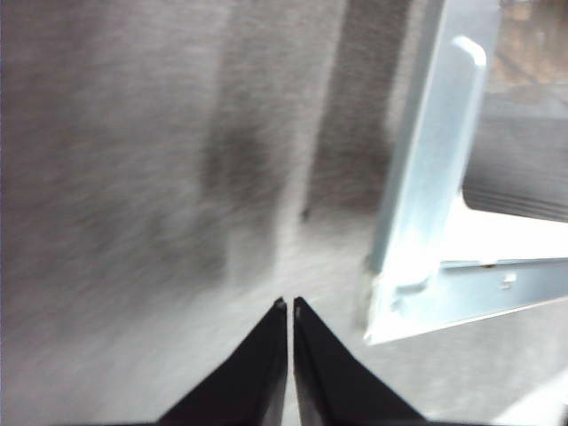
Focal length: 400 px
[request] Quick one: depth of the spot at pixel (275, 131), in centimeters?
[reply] Approximately 13.2cm.
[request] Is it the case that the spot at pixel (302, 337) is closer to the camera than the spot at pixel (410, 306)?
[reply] Yes.
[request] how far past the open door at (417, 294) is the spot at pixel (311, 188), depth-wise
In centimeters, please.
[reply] Approximately 2.3cm.
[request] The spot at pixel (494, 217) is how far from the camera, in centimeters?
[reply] Approximately 15.1cm.
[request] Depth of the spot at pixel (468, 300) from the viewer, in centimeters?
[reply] Approximately 14.3cm.
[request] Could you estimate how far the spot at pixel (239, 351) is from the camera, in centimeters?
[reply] Approximately 8.9cm.
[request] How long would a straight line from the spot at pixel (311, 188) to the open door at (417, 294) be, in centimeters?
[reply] Approximately 5.2cm.
